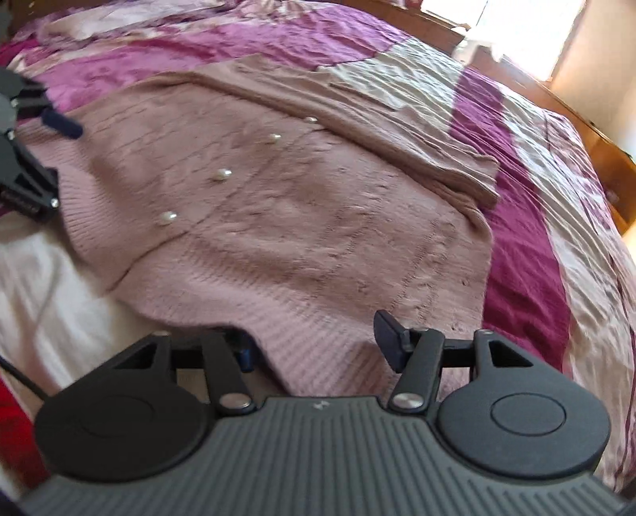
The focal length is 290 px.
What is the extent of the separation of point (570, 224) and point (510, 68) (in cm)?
212.7

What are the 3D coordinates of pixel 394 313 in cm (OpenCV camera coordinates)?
(4.6, 4.3, 17.9)

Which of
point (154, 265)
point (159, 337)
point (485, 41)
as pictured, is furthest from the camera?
point (485, 41)

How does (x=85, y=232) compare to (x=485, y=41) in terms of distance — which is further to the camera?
(x=485, y=41)

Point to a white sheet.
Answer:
[43, 278]

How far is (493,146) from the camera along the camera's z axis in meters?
0.508

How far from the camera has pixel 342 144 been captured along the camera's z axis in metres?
0.297

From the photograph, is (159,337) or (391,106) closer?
(159,337)

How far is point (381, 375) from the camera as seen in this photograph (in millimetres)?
130

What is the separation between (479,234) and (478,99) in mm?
834

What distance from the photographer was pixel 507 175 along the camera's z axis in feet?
1.359

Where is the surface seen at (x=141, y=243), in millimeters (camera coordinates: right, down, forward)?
(-117, 0, 167)

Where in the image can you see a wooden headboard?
(596, 131)

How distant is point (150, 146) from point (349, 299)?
220 mm

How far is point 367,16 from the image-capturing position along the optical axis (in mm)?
1155

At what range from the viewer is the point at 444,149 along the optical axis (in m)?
0.383

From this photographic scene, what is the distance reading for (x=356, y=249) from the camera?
20.7 cm

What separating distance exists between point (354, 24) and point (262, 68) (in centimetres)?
91.1

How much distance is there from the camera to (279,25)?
88.6cm
